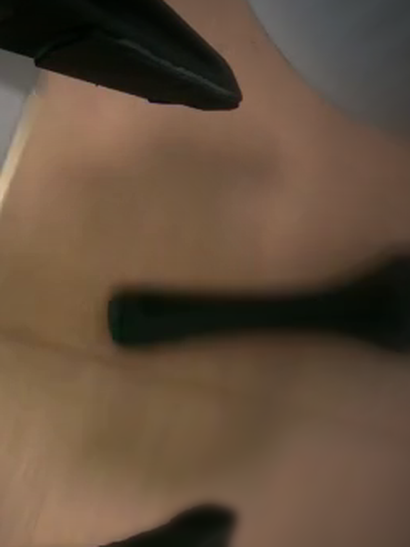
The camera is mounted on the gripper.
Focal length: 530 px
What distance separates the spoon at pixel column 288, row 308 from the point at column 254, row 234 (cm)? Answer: ~3.9cm.
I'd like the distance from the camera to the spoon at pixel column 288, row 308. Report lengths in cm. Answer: ~21.9cm.
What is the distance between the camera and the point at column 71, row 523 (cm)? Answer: ~21.1cm.
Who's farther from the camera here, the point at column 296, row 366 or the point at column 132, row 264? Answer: The point at column 296, row 366.
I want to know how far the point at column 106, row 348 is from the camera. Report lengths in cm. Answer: ~21.4cm.
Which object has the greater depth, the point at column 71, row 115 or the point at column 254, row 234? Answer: The point at column 254, row 234.
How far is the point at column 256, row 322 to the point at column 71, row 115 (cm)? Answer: ~11.0cm.
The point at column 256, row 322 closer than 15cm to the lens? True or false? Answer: False.
